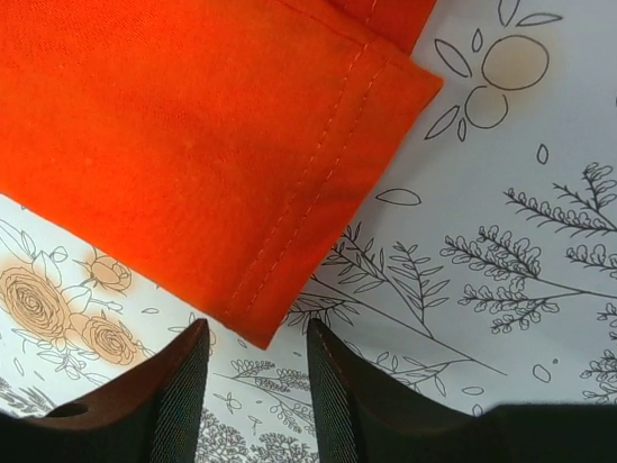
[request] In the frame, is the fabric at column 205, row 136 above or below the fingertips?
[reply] above
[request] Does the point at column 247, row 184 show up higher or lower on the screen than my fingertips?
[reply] higher
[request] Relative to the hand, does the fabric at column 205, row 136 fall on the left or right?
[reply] left
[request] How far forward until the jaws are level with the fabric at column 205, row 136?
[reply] 0.029 metres
